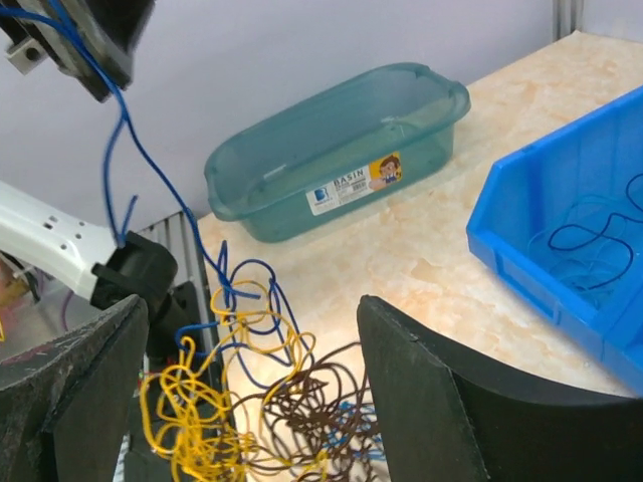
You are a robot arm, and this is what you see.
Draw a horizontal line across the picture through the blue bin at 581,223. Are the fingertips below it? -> Yes.
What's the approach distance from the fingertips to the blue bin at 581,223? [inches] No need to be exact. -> Something like 8 inches.
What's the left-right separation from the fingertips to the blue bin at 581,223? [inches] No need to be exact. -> Best guess: 12 inches to the right.
